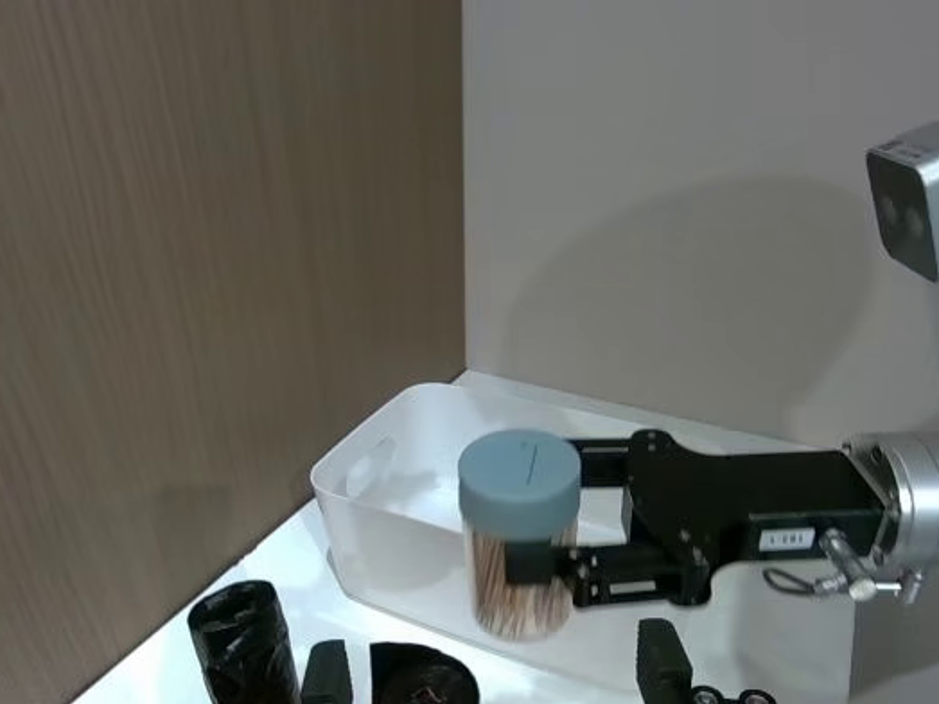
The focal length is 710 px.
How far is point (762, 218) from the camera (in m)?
0.700
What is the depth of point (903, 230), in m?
0.245
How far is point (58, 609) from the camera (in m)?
0.486
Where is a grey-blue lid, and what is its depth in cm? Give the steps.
Position in the image: (519, 476)
Edges: (460, 484), (579, 484)
Span in the image = 579 − 460 = 119 px
Real span ≈ 4.6 cm
Depth = focal length × real span ÷ span in the image = 710 × 4.6 ÷ 119 = 27.4 cm
